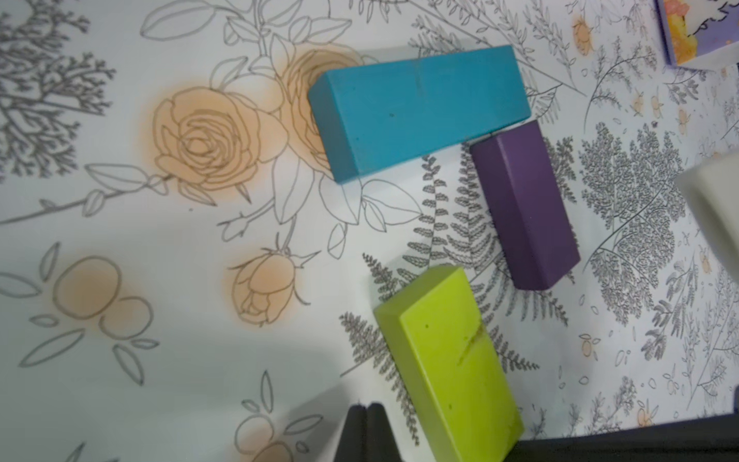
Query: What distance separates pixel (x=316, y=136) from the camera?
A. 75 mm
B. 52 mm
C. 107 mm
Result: C
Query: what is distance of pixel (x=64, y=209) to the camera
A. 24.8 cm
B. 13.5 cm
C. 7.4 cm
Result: C
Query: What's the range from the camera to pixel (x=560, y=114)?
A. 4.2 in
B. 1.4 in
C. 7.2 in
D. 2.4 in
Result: C
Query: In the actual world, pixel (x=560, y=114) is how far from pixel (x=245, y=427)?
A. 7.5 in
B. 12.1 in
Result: A
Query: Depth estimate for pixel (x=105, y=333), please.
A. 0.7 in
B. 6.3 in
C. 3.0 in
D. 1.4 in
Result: C
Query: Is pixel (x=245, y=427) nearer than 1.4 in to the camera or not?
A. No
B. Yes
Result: A
